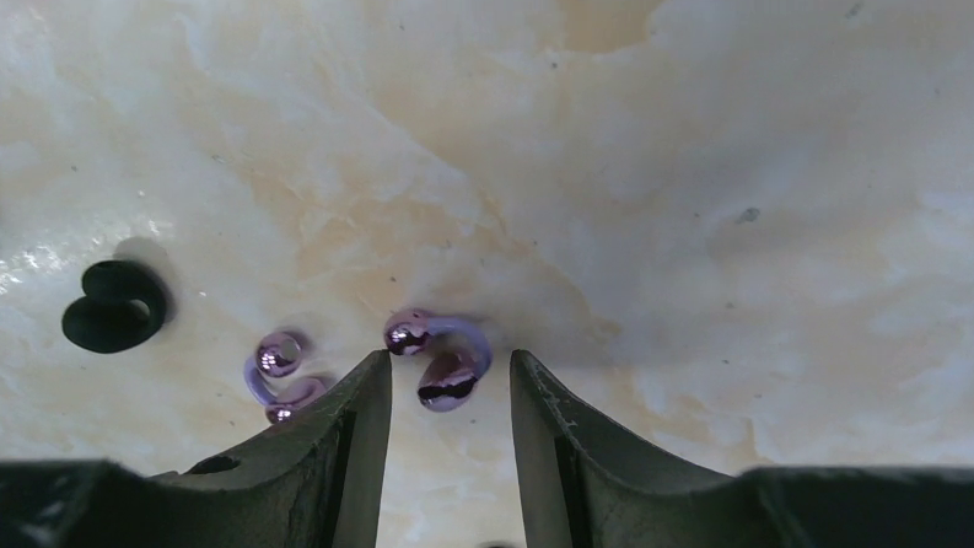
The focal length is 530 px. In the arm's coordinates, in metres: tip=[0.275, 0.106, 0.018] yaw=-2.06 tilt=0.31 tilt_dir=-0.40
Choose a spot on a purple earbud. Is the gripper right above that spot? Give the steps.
Purple earbud: at (458, 366)
Spot straight below the gripper: (450, 363)
Error right in the image ≈ 0.002 m
Error up in the image ≈ 0.000 m
Image right, in the arm's axes = (cos(yaw), sin(yaw)) = (cos(-2.06), sin(-2.06)) = (-0.470, -0.883)
Image up, in the arm's axes = (-sin(yaw), cos(yaw)) = (0.883, -0.470)
Move = error right × image right + error up × image up = 0.002 × (-0.470, -0.883) + 0.000 × (0.883, -0.470) = (-0.001, -0.002) m
Goal = tip + move = (0.275, 0.106) + (-0.001, -0.002) = (0.274, 0.104) m
Distance to move = √((-0.001)² + (-0.002)²) = 0.002 m
Lined up (within 0.02 m)? 0.002 < 0.02, so yes
